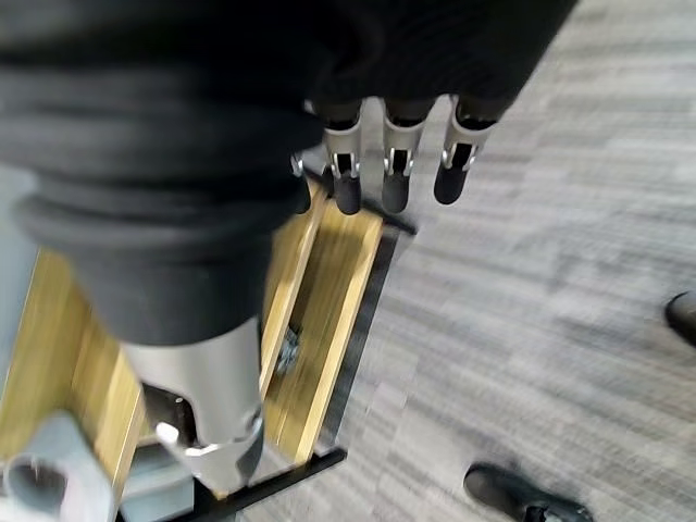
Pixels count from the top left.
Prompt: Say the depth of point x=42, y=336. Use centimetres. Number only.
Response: 47.3

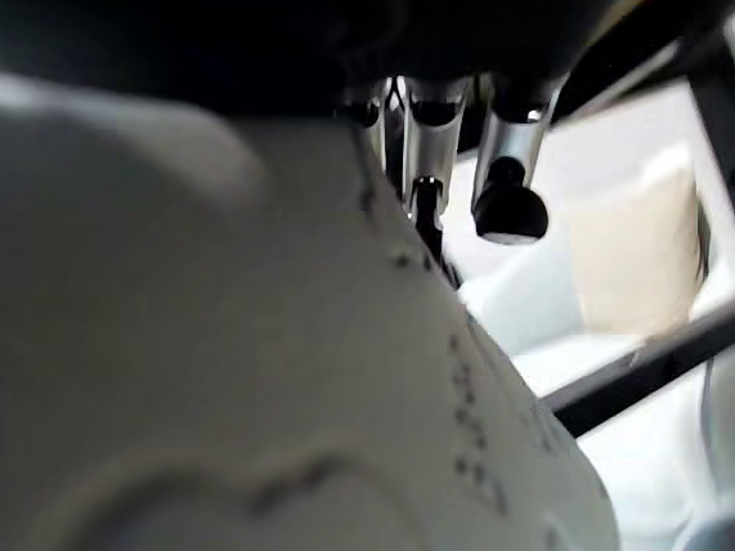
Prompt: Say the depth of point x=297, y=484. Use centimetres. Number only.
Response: 5.9

